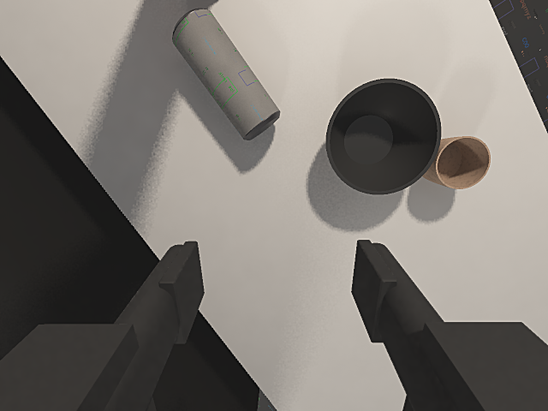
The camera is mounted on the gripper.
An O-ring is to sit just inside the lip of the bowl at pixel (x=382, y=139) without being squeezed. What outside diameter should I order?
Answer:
11.0cm
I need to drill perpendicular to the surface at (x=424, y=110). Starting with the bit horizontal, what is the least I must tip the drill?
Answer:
13°
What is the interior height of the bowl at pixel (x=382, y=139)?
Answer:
5.0cm
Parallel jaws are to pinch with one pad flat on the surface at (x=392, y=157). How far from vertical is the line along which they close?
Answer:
50°
